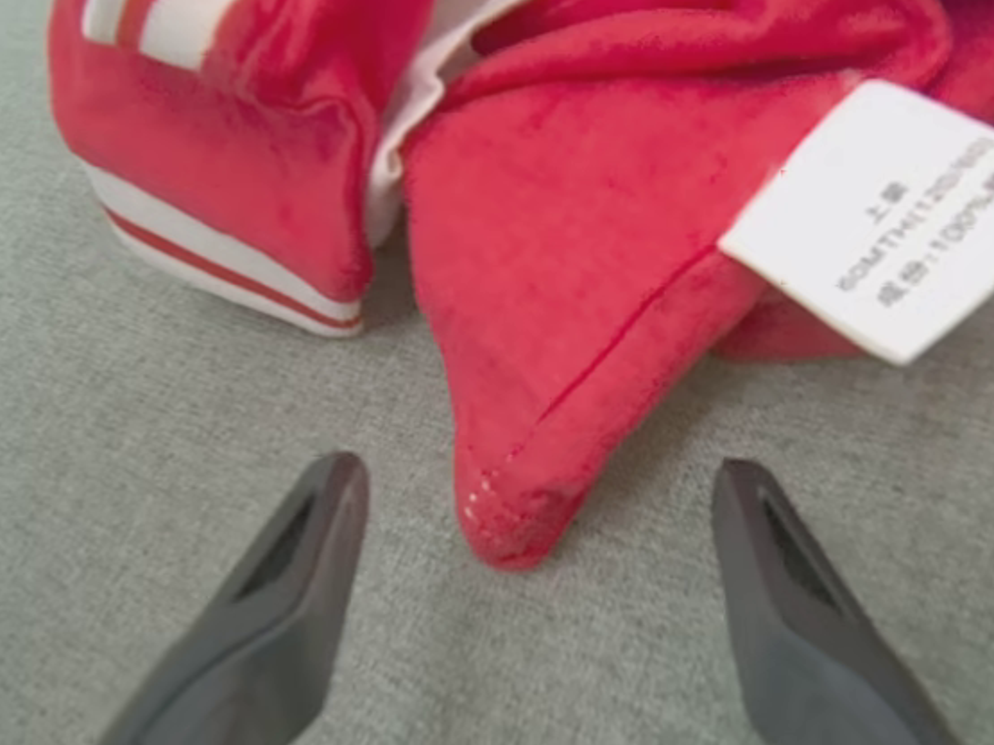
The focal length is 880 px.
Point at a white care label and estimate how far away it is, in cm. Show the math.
Pixel: (914, 201)
Edges: (820, 317), (985, 123)
Span in the image = √((985 − 820)² + (317 − 123)²) = 255 px
Actual span ≈ 2.9 cm
Distance = focal length × actual span ÷ span in the image = 880 × 2.9 ÷ 255 = 10.0 cm
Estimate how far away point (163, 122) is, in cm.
14.4
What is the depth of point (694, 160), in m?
0.119
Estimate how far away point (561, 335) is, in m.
0.118
